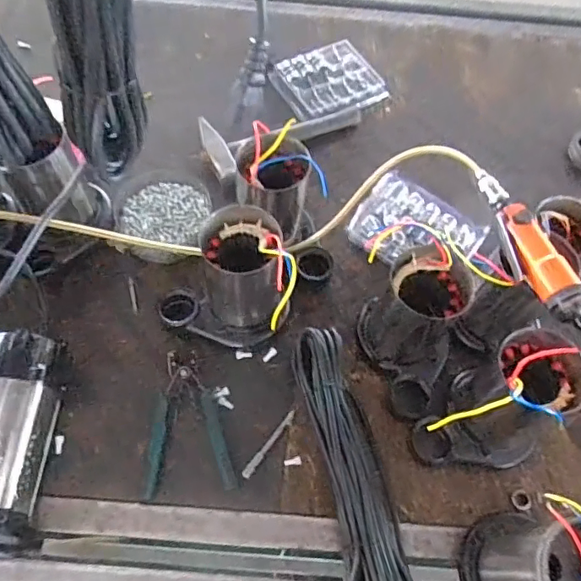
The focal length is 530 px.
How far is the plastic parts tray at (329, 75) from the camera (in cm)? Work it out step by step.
Edge pixels: (281, 98), (374, 68)
Real span across the view ≈ 17.4 cm
Span in pixels = √((374 - 281)² + (98 - 68)²) = 98 px
Depth = focal length · real span / span in pixels = 530 · 17.4 / 98 = 94.1 cm
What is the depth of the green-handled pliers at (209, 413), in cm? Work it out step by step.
Edge pixels: (192, 354), (147, 500)
Real span across the view ≈ 18.9 cm
Span in pixels = √((192 - 147)² + (500 - 354)²) = 153 px
Depth = focal length · real span / span in pixels = 530 · 18.9 / 153 = 65.5 cm
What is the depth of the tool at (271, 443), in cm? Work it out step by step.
Edge pixels: (296, 409), (243, 478)
Real span across the view ≈ 10.6 cm
Span in pixels = √((296 - 243)² + (478 - 409)²) = 87 px
Depth = focal length · real span / span in pixels = 530 · 10.6 / 87 = 64.6 cm
